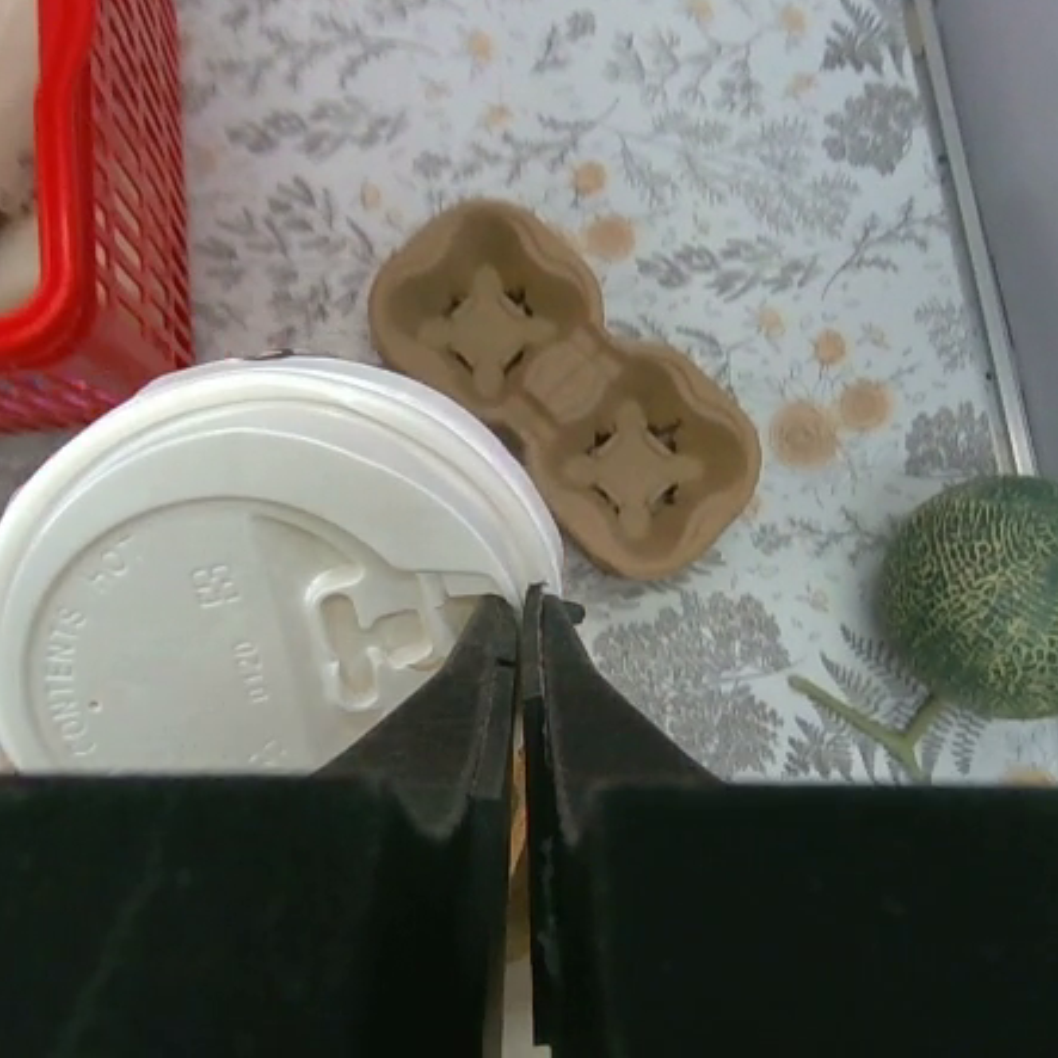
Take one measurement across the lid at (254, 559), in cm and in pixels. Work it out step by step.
Real span ≈ 8.4 cm
Edge pixels: (5, 749), (456, 407)
Span in pixels = sqrt((456 - 5)^2 + (749 - 407)^2) = 566 px
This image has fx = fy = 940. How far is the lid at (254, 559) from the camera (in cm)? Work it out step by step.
Distance from the camera = focal length * real span / span in pixels = 940 * 8.4 / 566 = 14.0 cm
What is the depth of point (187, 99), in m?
0.553
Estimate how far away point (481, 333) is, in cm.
51.1
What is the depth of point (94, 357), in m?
0.354
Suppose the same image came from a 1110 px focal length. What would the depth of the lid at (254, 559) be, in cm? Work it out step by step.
Distance from the camera = focal length * real span / span in pixels = 1110 * 8.4 / 566 = 16.5 cm
